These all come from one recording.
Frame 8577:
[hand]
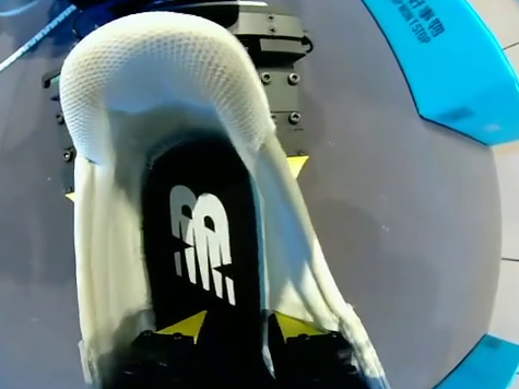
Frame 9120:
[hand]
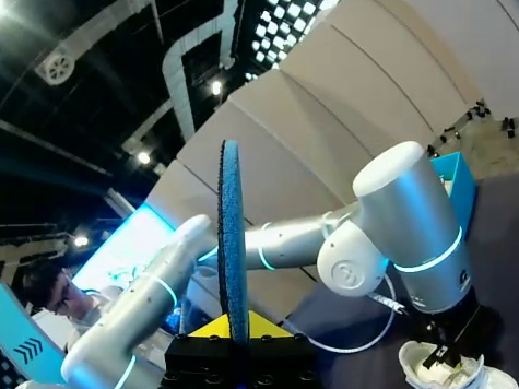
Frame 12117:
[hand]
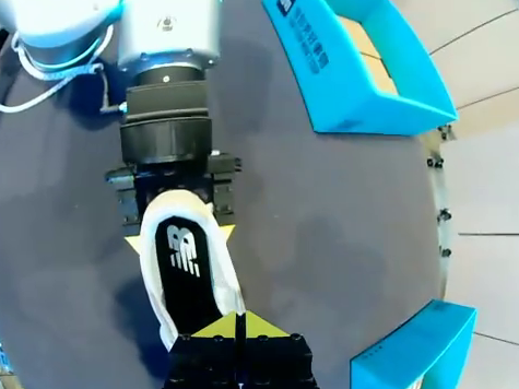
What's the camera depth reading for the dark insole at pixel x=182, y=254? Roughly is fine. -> 23 cm
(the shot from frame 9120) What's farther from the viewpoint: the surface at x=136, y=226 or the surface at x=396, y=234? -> the surface at x=136, y=226
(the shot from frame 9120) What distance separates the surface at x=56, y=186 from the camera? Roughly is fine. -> 367 cm
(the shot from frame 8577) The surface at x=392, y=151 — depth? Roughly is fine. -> 19 cm
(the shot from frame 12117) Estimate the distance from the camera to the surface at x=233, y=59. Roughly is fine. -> 34 cm
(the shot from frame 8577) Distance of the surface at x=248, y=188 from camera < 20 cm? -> yes
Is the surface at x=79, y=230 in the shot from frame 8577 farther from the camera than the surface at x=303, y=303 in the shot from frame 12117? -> no
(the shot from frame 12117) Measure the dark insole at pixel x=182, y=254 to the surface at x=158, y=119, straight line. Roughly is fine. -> 14 cm
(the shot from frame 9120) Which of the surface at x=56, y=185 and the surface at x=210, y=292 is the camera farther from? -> the surface at x=56, y=185
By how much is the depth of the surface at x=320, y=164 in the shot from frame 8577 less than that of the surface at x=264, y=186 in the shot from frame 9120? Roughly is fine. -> 176 cm
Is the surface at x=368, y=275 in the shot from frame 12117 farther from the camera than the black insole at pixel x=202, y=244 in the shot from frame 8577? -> yes
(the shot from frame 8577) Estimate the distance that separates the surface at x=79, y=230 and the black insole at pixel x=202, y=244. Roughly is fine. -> 6 cm
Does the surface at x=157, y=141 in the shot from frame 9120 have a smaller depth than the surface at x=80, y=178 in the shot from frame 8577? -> no
